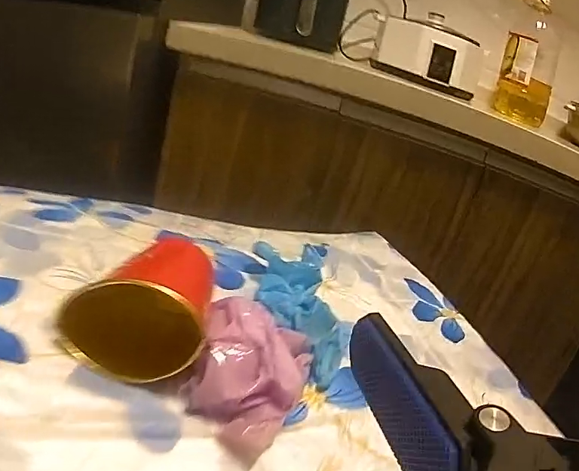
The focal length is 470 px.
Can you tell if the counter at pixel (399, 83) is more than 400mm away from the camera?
yes

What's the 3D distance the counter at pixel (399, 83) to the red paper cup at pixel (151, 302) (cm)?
67.9cm

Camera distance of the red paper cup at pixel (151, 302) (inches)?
8.7in

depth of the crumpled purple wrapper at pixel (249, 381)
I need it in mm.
221mm

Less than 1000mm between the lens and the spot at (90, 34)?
yes

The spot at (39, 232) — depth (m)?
0.325m

